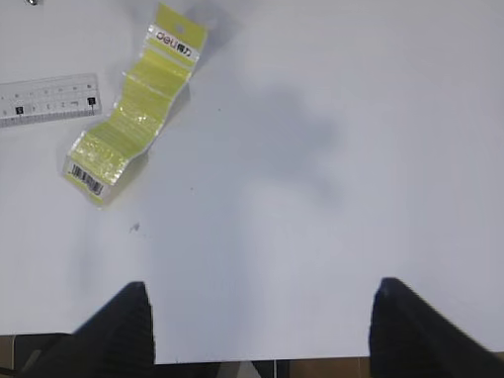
Measured sideways from the fingers, the position of the ruler at <40, 101> is 15.2 centimetres left.
The forward distance from the fingertips along the tool axis to the ruler at <40, 101> is 25.0 centimetres.
